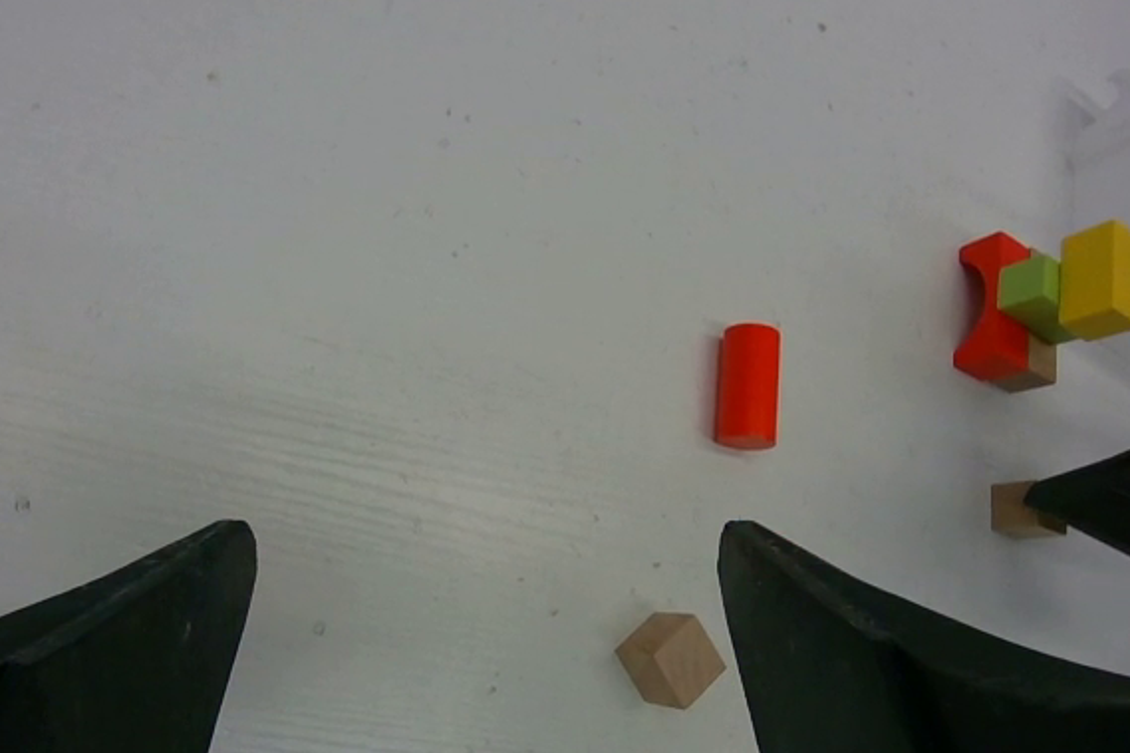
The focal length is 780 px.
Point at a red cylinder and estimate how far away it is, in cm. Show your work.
Pixel: (753, 344)
Edges: (745, 450), (751, 323)
Apparent span = √((751 − 745)² + (450 − 323)²) = 127 px
Real span ≈ 5.5 cm
Distance = focal length × real span / apparent span = 780 × 5.5 / 127 = 33.8 cm
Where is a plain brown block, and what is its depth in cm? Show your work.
Pixel: (670, 656)
Edges: (647, 620), (694, 698)
Apparent span = √((694 − 647)² + (698 − 620)²) = 91 px
Real span ≈ 3.4 cm
Distance = focal length × real span / apparent span = 780 × 3.4 / 91 = 29.1 cm
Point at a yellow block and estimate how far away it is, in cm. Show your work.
Pixel: (1101, 263)
Edges: (1099, 339), (1103, 224)
Apparent span = √((1103 − 1099)² + (339 − 224)²) = 115 px
Real span ≈ 5.9 cm
Distance = focal length × real span / apparent span = 780 × 5.9 / 115 = 40.0 cm
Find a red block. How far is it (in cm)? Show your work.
Pixel: (991, 352)
Edges: (990, 380), (993, 233)
Apparent span = √((993 − 990)² + (380 − 233)²) = 147 px
Real span ≈ 8.4 cm
Distance = focal length × real span / apparent span = 780 × 8.4 / 147 = 44.6 cm
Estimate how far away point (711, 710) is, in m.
0.31
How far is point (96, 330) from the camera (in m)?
0.23
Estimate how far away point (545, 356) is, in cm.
30.5
